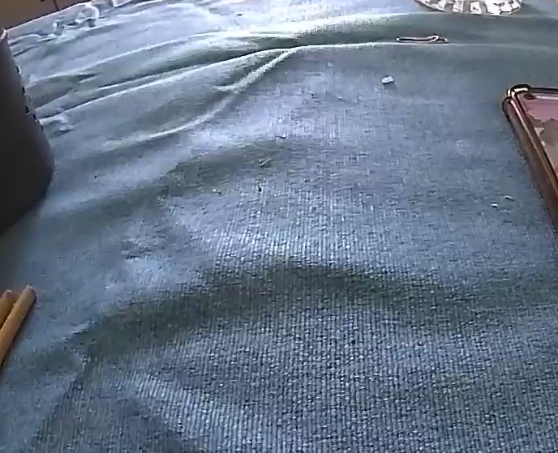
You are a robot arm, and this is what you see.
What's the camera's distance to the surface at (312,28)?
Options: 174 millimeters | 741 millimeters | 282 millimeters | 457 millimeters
282 millimeters
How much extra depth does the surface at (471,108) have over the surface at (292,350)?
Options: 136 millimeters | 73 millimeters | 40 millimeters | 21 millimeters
73 millimeters
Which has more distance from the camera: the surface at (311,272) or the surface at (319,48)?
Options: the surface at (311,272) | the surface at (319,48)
the surface at (319,48)
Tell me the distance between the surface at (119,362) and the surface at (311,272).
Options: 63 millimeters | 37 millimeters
63 millimeters
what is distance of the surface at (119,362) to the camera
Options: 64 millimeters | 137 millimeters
137 millimeters
